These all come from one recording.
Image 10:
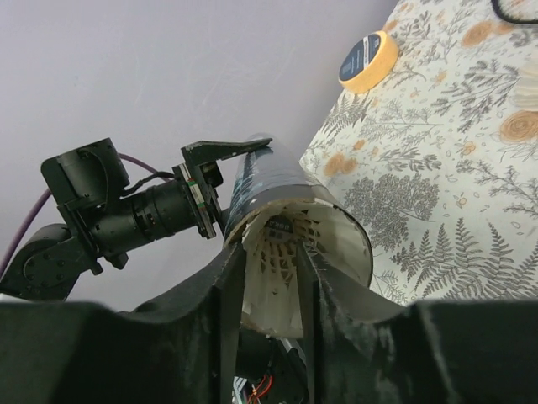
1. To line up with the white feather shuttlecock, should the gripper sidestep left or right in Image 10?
right
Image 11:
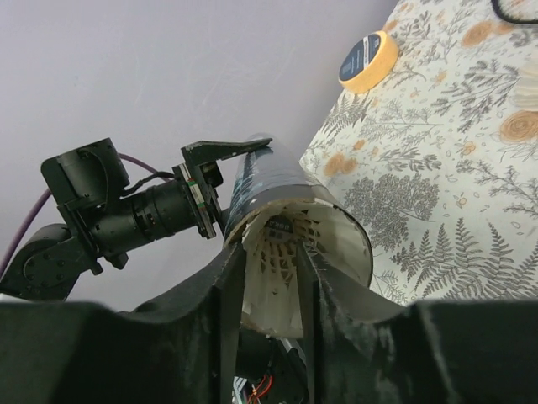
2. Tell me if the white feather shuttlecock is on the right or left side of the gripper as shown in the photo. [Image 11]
right
